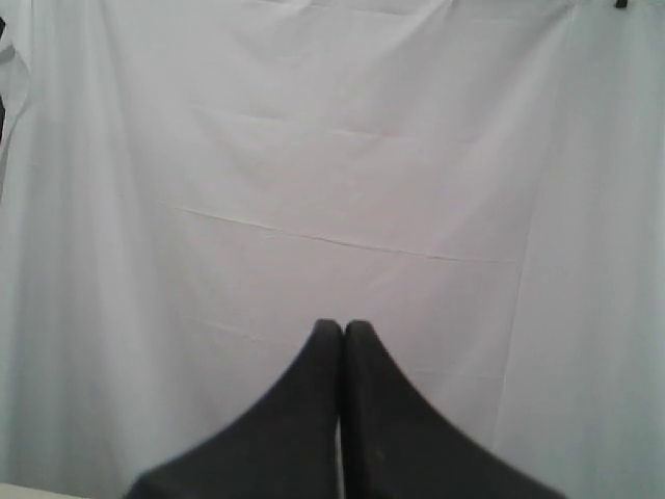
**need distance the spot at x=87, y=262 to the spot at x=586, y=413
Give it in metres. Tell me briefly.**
roughly 1.047 m

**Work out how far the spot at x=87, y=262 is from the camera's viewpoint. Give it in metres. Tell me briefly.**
Estimated at 1.052 m.

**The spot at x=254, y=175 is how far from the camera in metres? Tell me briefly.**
Roughly 1.020 m.

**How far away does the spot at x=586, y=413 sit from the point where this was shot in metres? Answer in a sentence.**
That's 1.028 m.

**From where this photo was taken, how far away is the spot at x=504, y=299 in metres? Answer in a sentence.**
The depth is 1.028 m.

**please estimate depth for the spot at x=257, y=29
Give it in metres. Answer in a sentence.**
I'd estimate 0.983 m.

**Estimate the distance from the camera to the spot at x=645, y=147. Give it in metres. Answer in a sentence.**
It's 0.968 m away.

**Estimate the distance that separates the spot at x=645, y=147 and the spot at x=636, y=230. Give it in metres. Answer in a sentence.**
I'd say 0.157 m.

